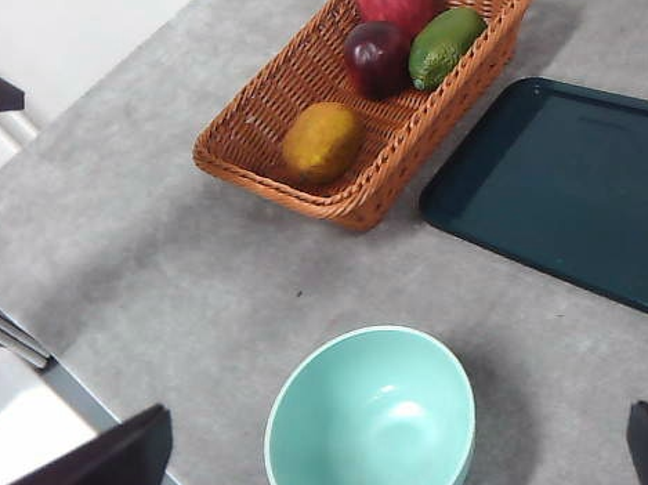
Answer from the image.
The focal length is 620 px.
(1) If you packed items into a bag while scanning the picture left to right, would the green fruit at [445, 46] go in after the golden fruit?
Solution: yes
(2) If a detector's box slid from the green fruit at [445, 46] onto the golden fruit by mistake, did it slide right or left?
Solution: left
